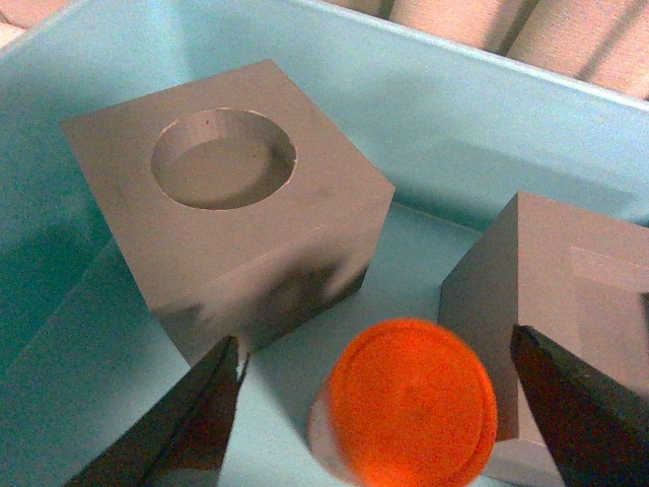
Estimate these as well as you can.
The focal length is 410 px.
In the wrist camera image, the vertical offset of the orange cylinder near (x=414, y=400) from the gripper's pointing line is 1.8 centimeters down.
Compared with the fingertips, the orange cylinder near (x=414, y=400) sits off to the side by 1.6 centimeters to the right.
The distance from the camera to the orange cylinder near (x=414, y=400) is 10.6 centimeters.
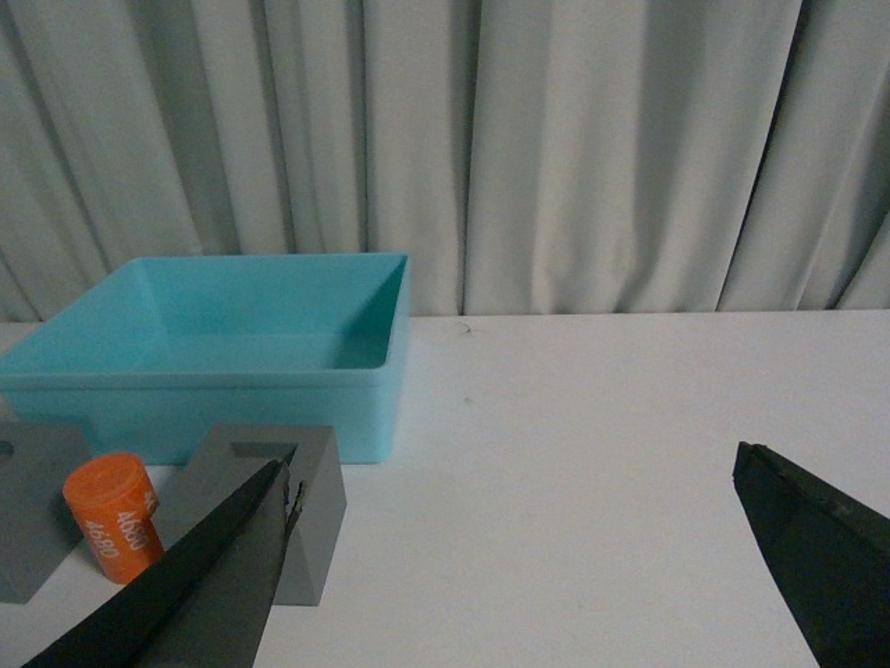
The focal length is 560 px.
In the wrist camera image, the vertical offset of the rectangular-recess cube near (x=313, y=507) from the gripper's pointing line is 19.9 centimeters down.
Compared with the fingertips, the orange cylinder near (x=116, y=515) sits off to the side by 21.6 centimeters to the left.
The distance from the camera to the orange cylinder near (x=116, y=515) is 34.6 centimeters.
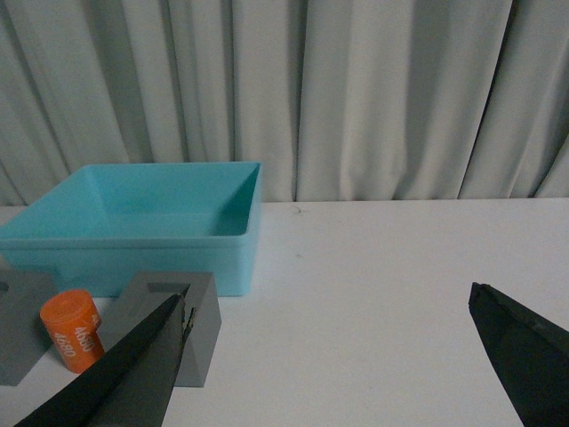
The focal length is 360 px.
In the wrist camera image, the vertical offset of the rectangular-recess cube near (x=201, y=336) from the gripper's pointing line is 21.3 centimeters down.
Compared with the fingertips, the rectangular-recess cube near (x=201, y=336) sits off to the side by 9.3 centimeters to the left.
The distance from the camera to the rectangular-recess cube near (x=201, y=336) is 35.6 centimeters.
